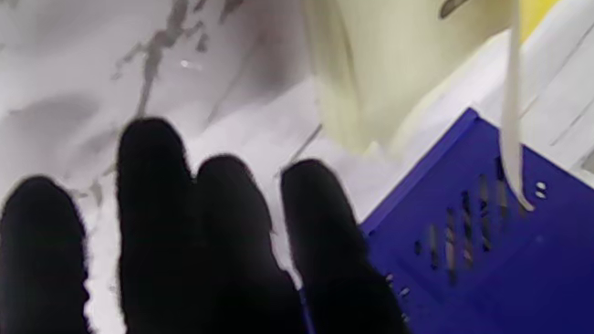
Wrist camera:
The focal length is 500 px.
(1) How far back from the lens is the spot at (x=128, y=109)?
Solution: 0.139 m.
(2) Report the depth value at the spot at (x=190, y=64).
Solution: 0.146 m.
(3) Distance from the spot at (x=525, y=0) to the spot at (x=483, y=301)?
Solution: 0.131 m.
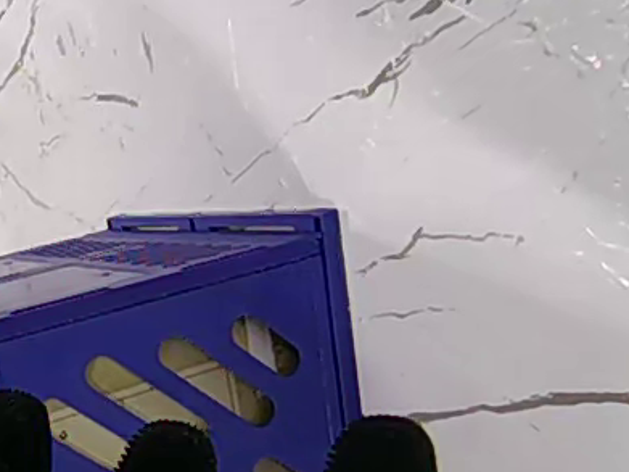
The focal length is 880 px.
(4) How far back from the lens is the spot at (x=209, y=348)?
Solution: 0.264 m.
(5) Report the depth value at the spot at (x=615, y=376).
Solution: 0.220 m.
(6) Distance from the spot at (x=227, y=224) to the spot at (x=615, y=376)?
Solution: 0.151 m.
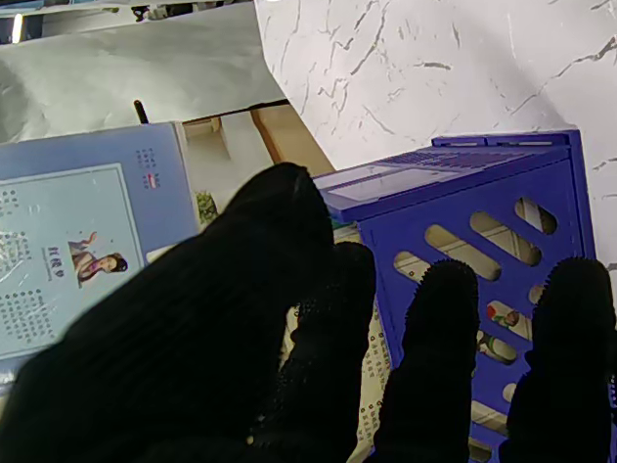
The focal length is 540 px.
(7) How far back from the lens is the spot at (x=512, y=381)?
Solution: 0.259 m.
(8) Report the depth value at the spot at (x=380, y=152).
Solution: 0.543 m.
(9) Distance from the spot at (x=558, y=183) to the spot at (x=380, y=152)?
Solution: 0.303 m.
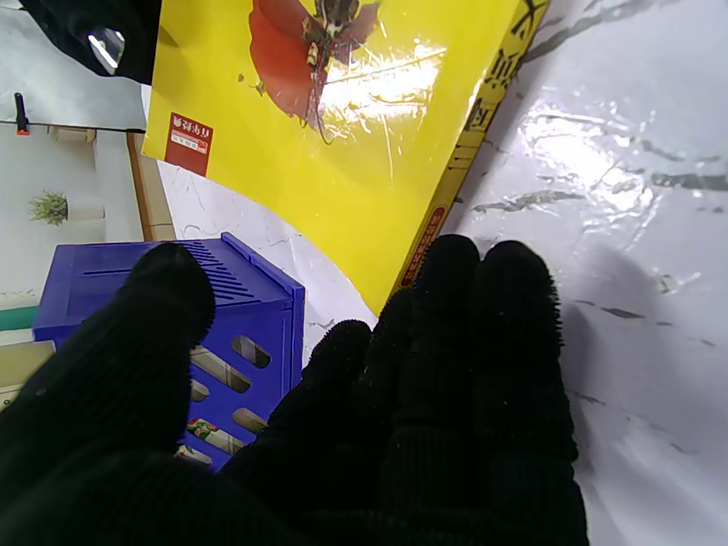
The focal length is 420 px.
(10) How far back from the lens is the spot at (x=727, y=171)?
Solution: 0.075 m.
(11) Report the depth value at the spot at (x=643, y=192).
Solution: 0.086 m.
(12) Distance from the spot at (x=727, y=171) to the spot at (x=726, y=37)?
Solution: 0.022 m.
